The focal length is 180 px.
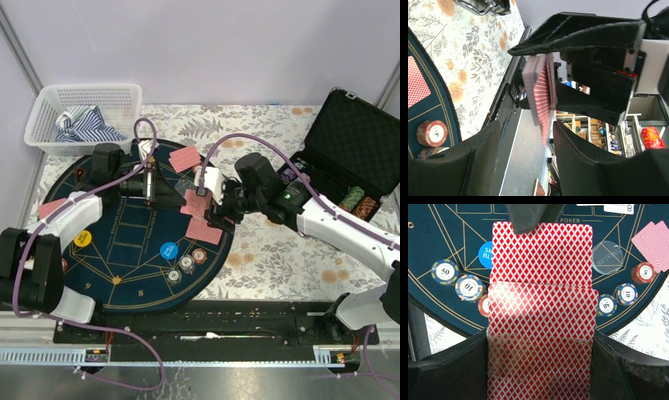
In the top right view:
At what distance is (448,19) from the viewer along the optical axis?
0.329m

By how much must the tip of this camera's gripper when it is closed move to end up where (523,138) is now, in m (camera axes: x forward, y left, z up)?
(0.469, 0.045, -0.123)

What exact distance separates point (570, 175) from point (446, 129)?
0.840 ft

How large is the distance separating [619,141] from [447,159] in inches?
175.31

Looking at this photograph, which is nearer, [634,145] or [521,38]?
[521,38]

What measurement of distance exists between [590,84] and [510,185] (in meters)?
0.420

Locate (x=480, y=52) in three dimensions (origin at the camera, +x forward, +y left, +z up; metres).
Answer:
(0.423, 0.143, 0.111)

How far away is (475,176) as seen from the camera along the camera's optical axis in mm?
74

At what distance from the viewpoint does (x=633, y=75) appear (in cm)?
18.5

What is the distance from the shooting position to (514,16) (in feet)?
2.115

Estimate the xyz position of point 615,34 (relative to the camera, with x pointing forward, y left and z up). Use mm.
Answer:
(157, -68, 55)

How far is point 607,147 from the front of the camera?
12.868ft

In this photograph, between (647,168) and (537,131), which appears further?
(537,131)

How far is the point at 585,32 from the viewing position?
0.540ft

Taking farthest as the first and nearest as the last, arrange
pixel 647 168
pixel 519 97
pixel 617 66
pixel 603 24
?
pixel 519 97 → pixel 617 66 → pixel 603 24 → pixel 647 168

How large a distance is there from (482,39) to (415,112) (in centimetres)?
25.5

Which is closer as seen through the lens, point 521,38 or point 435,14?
point 435,14

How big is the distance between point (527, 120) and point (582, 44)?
53.1 centimetres

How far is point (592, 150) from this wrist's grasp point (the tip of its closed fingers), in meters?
0.076

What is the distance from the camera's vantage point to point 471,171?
6.9cm

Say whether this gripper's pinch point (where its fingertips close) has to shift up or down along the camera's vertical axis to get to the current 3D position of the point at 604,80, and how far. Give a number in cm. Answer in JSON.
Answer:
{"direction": "up", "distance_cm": 4.1}

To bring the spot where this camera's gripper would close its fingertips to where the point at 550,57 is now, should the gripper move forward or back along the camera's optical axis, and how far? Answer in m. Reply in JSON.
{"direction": "forward", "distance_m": 0.035}

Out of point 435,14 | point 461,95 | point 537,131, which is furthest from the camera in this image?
point 537,131

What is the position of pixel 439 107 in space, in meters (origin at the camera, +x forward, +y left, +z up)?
(0.288, 0.169, -0.016)

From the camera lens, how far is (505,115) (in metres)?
0.518

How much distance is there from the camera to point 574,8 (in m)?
0.721

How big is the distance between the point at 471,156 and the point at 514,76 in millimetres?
522
